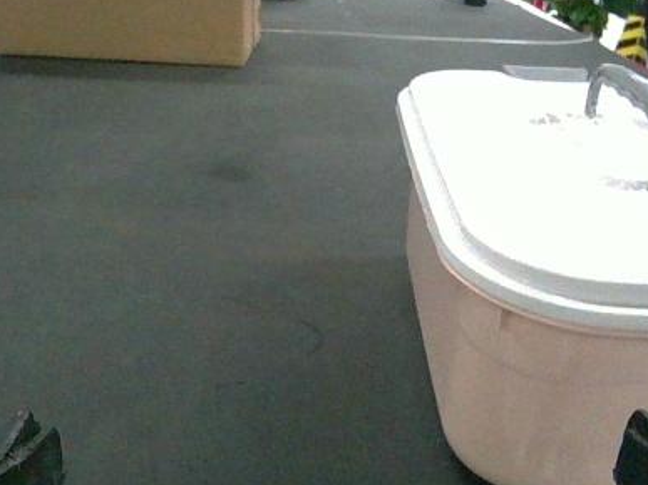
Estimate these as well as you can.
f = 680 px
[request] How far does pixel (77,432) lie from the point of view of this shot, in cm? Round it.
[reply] 39
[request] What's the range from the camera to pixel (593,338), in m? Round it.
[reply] 0.29
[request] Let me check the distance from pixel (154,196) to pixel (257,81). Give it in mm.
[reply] 483
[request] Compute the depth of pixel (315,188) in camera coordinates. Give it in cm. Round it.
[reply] 74
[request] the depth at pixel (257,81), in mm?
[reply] 1125
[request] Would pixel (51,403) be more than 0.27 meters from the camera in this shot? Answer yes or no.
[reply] yes
